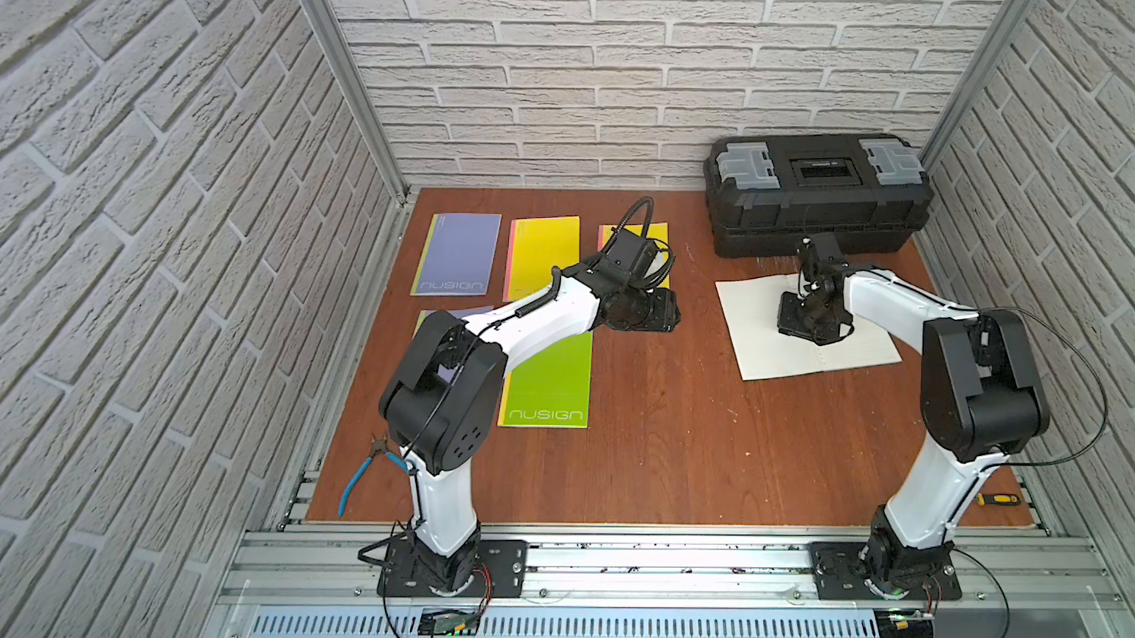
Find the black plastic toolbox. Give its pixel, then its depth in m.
(768, 194), 0.995 m
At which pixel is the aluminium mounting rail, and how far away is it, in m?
(1040, 568), 0.776 m
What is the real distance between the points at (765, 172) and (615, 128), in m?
0.334
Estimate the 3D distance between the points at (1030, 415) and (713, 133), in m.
0.792
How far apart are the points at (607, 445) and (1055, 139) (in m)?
0.865
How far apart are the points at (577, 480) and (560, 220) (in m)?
0.557
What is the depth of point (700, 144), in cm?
117.2
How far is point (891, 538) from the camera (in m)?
0.664
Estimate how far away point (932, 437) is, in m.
0.541
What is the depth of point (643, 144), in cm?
118.3
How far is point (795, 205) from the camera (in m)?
0.990
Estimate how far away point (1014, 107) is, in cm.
93.9
